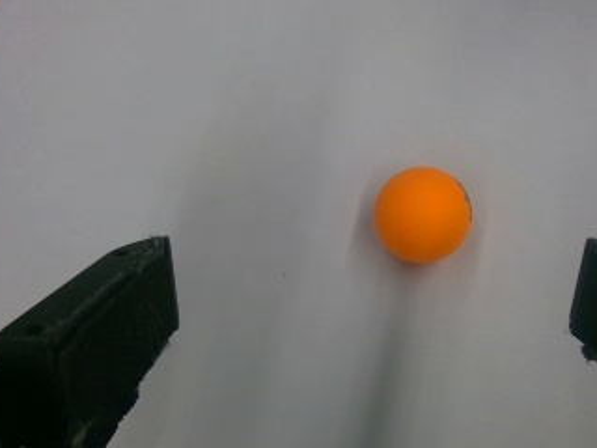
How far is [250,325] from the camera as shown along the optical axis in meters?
0.20

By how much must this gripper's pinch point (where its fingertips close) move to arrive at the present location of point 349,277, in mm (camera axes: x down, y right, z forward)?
(18, 4, 81)

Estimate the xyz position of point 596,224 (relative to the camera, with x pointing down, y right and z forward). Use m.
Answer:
(0.000, 0.134, 0.170)

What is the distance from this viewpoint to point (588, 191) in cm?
17.4

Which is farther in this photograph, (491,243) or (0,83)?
(0,83)

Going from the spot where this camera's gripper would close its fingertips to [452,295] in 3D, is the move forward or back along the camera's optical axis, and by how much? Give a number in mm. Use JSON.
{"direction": "forward", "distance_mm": 67}

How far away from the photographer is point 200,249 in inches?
8.55

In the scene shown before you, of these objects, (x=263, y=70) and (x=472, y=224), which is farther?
(x=263, y=70)

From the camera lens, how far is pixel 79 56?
0.898ft

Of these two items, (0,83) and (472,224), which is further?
(0,83)

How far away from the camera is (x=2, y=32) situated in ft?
0.97

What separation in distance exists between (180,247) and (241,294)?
0.143 ft

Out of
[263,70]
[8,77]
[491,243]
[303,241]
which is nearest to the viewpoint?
[491,243]

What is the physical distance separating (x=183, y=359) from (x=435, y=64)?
199mm

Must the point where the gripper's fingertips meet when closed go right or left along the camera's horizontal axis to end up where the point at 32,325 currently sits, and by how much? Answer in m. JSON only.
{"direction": "left", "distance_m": 0.058}

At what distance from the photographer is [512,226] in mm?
179

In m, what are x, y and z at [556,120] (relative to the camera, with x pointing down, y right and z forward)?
(-0.051, 0.126, 0.185)

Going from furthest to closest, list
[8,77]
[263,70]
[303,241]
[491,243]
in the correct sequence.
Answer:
[8,77], [263,70], [303,241], [491,243]

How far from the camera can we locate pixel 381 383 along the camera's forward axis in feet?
0.58

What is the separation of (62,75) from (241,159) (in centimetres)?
14.2

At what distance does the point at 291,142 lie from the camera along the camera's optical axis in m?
0.22

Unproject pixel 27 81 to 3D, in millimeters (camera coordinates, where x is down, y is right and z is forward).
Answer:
(-93, -175, 279)

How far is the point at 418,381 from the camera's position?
174mm

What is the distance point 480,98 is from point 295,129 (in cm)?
9.8

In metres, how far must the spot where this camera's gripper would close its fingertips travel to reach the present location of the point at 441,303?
0.09

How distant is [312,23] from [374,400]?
206 mm

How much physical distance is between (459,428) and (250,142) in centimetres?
17.3
